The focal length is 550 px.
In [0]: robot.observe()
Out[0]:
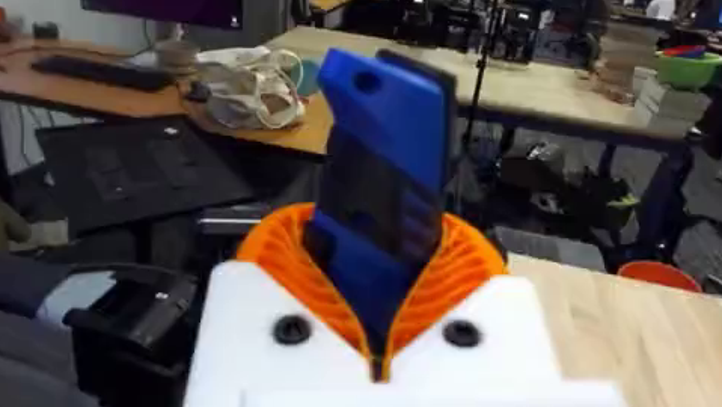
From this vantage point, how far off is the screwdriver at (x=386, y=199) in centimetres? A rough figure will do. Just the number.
16
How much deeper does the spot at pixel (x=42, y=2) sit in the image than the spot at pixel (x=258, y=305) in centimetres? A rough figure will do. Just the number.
189
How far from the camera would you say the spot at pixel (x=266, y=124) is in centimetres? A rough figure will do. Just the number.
134
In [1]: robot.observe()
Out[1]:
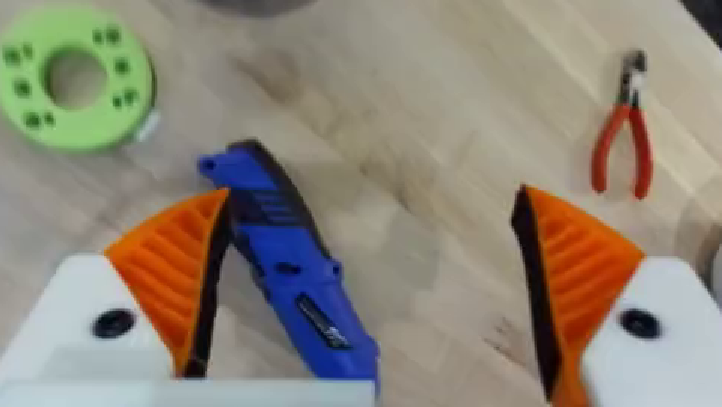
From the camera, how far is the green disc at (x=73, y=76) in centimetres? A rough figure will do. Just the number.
35
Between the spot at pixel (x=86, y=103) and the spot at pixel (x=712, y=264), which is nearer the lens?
spot at pixel (x=86, y=103)
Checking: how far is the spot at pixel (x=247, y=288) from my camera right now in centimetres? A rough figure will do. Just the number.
40
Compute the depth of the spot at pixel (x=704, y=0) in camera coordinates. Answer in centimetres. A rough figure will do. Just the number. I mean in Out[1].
154
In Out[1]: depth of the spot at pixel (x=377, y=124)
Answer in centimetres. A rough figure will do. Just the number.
42
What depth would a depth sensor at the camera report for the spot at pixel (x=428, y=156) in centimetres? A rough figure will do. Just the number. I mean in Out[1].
44
